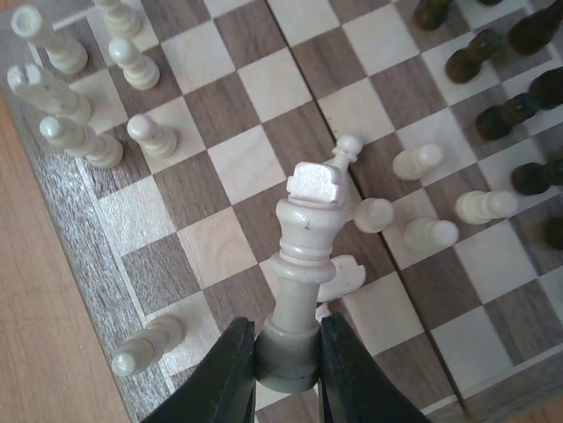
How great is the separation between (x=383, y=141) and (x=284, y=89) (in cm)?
5.5

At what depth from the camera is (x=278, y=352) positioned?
0.080 metres

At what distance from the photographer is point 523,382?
157 mm

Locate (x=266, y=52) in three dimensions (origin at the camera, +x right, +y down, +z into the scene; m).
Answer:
(-0.008, -0.080, 0.173)

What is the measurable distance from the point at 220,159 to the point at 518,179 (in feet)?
0.469

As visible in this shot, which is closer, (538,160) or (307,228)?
(307,228)

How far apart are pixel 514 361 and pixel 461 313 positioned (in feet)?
0.105

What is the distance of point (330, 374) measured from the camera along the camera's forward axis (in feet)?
0.219

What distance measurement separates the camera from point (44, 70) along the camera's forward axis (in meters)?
0.141

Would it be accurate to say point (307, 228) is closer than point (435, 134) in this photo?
Yes

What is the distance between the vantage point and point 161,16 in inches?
6.94

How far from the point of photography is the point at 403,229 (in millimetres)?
164

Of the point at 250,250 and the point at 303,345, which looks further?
the point at 250,250

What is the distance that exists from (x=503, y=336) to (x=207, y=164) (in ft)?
0.531

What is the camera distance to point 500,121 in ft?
0.508

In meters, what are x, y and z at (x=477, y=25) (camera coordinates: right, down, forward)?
(0.100, -0.094, 0.174)

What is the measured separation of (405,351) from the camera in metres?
0.159

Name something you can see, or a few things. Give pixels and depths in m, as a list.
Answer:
- cream king (303, 238): 0.078 m
